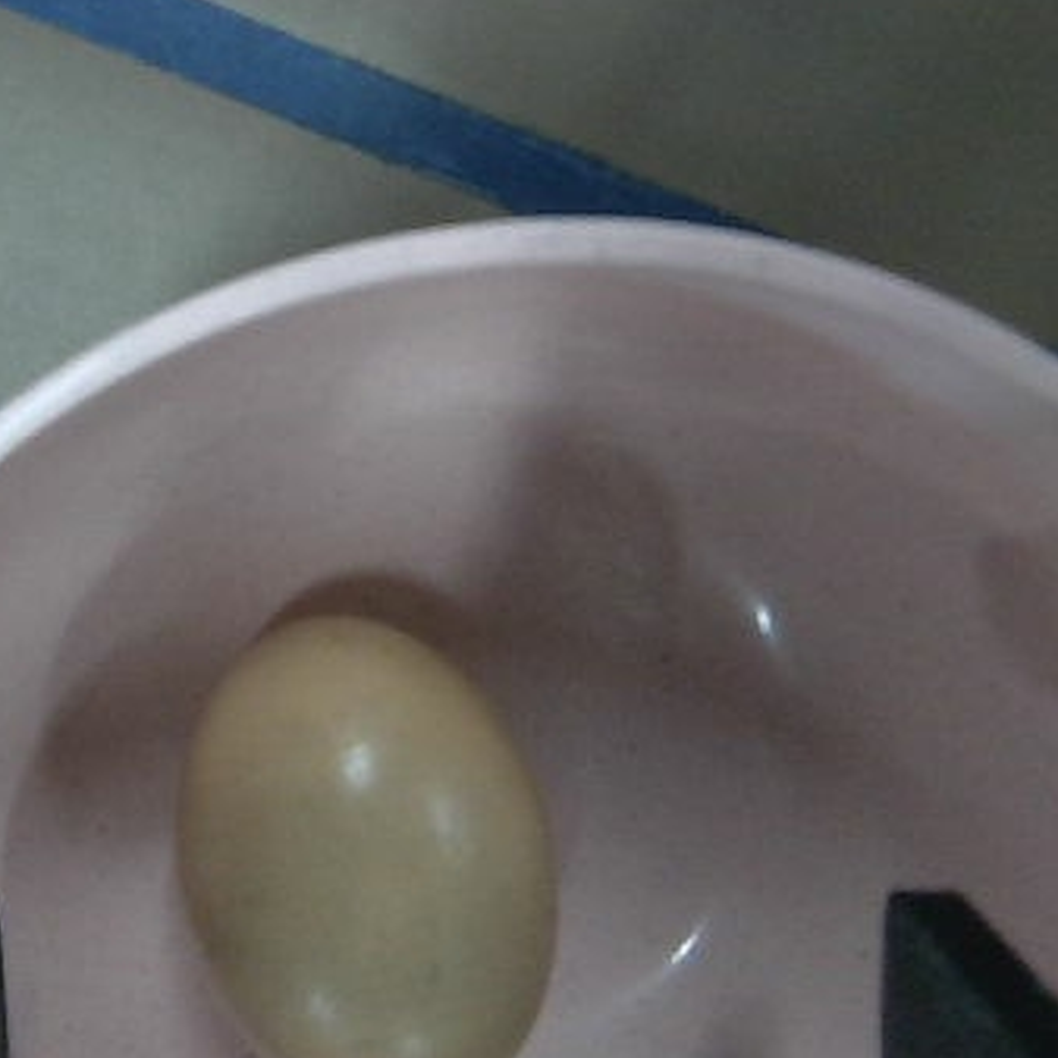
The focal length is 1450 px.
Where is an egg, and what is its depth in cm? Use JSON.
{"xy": [362, 827], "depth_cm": 15.7}
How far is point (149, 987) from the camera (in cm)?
18.4
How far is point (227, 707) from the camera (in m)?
0.167
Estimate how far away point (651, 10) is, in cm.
17.8
